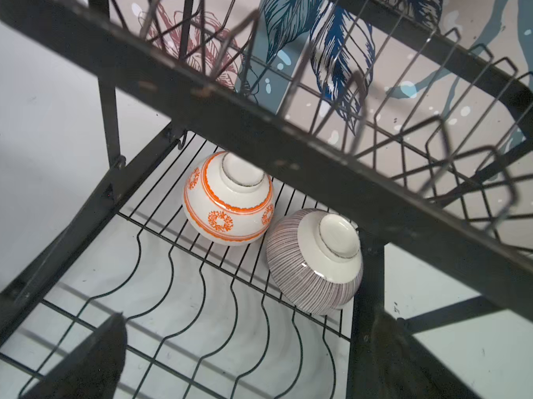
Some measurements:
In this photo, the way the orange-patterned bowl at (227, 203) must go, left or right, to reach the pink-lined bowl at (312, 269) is right.
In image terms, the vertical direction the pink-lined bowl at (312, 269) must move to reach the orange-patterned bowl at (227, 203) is up.
